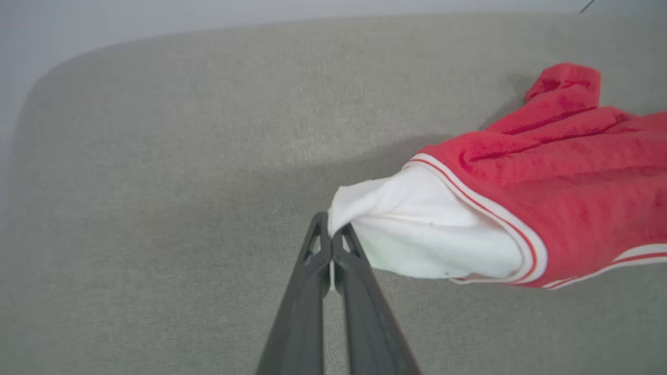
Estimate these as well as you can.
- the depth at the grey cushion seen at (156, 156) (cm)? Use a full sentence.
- The z-distance from the camera to the grey cushion seen at (156, 156) is 26.1cm.
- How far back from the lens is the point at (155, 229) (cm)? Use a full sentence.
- The z-distance from the camera to the point at (155, 229) is 23.7cm.
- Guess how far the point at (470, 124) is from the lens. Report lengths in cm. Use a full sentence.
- The point at (470, 124) is at a depth of 27.9cm.
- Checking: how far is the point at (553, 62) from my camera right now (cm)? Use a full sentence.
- The depth of the point at (553, 62) is 32.3cm.
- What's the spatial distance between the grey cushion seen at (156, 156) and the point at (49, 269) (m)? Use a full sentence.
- Between the grey cushion seen at (156, 156) and the point at (49, 269), the distance is 0.140m.
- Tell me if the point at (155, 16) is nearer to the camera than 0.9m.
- yes
